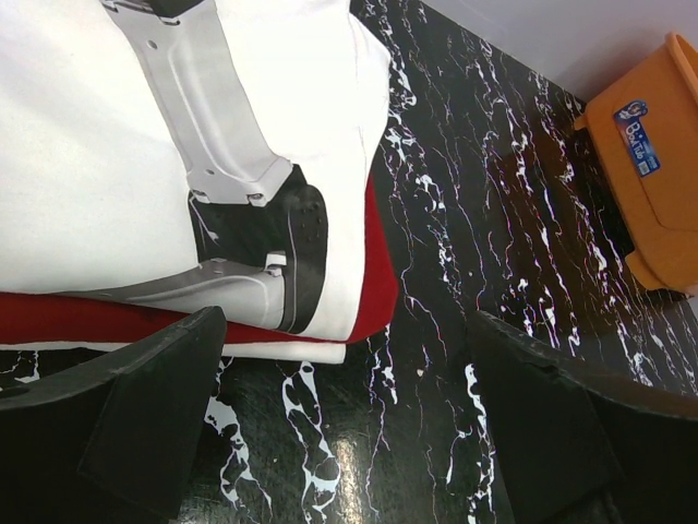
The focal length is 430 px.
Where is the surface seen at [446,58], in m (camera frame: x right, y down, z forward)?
(0.127, -0.275, 0.559)

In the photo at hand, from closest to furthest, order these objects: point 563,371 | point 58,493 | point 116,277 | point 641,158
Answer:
point 58,493 → point 563,371 → point 116,277 → point 641,158

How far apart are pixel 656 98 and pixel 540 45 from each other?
192 millimetres

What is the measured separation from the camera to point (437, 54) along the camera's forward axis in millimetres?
550

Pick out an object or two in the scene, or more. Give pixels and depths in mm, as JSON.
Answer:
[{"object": "basket", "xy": [649, 164], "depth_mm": 605}]

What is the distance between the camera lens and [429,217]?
40.7 cm

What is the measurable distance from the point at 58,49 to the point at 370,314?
0.176m

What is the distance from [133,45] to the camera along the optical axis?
0.561ft

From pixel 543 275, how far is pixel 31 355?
0.468m

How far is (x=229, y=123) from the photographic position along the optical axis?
0.617ft

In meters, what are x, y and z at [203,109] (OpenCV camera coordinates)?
(-0.064, -0.068, 0.184)

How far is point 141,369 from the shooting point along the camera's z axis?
0.091m

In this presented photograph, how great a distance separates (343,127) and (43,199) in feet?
0.457

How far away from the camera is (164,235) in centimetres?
15.2

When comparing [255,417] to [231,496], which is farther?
[255,417]

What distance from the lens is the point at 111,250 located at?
13.9cm

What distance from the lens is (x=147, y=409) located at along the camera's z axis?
0.309 feet

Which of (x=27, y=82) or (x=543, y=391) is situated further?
(x=27, y=82)
